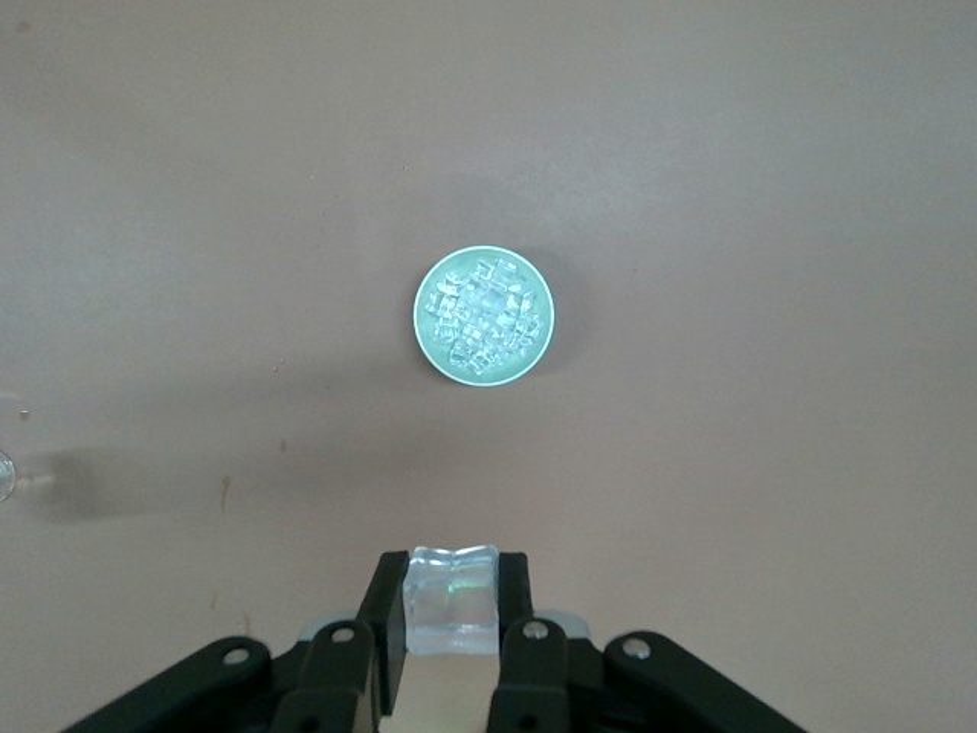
**In the real world, how wide is the green bowl?
A. 9 centimetres B. 6 centimetres C. 13 centimetres**
C

**Hey, which is nearer the camera, the ice seen at x=449, y=587 or the green bowl?
A. the ice B. the green bowl**
A

**How far is the ice seen at x=449, y=587 from the green bowl seen at x=463, y=260?
A. 11 centimetres B. 45 centimetres C. 6 centimetres D. 23 centimetres**
B

